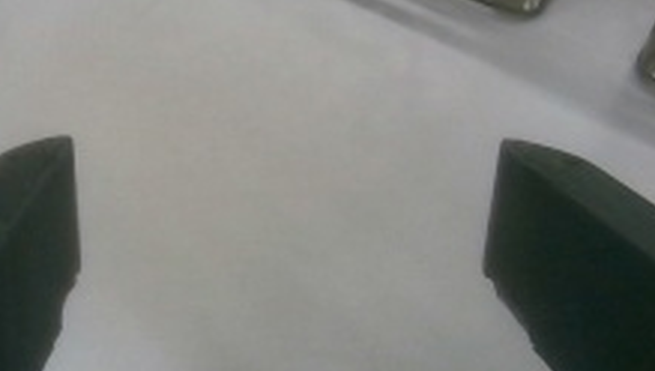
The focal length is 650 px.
Order the point at (x=632, y=348) and the point at (x=438, y=82) by distance to the camera: which is closest? -> The point at (x=632, y=348)
Checking: how far is the point at (x=605, y=136) from the point at (x=632, y=348)? -> 15.7 cm
How far does the point at (x=653, y=258) lie from the point of view of this shot? -> 7.4 cm
